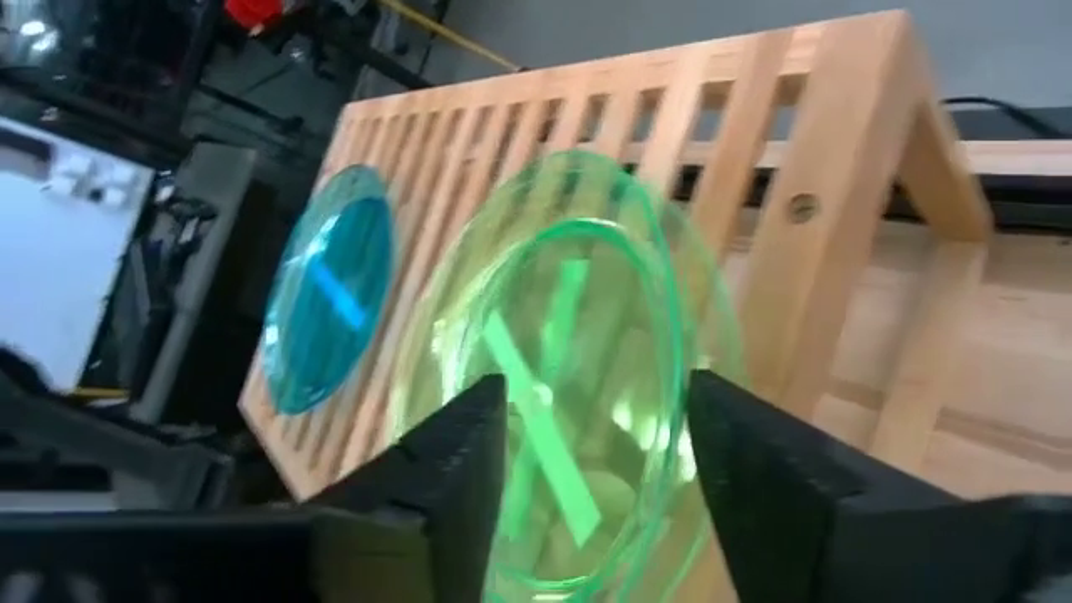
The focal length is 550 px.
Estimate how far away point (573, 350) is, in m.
0.184
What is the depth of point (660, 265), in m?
0.162
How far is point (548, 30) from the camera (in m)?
2.022
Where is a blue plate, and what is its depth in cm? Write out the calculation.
Location: (332, 275)
Edge pixels: (293, 412), (365, 168)
Apparent size = sqrt((365 - 293)**2 + (412 - 168)**2) = 254 px
Physical size ~ 15.3 cm
Depth = focal length * physical size / apparent size = 550 * 15.3 / 254 = 33.1 cm
